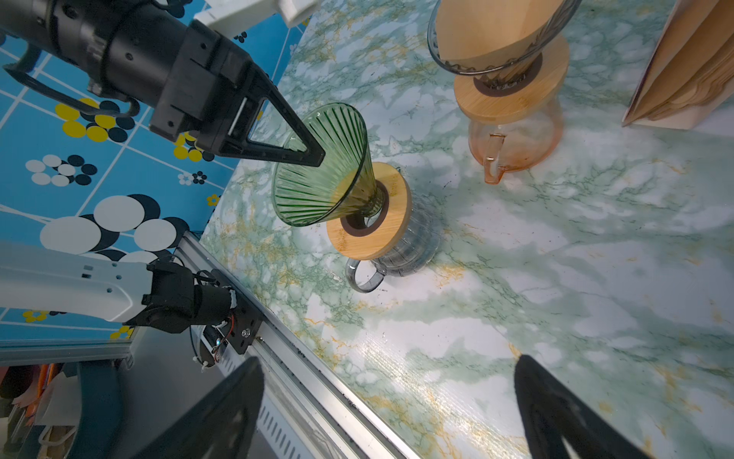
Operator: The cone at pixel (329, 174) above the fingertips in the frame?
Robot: Yes.
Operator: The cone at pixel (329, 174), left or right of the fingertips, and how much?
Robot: My estimate is 2.1in to the left.
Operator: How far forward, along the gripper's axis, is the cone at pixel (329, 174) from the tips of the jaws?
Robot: Around 7.0in to go.
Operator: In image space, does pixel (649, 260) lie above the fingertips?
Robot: Yes.
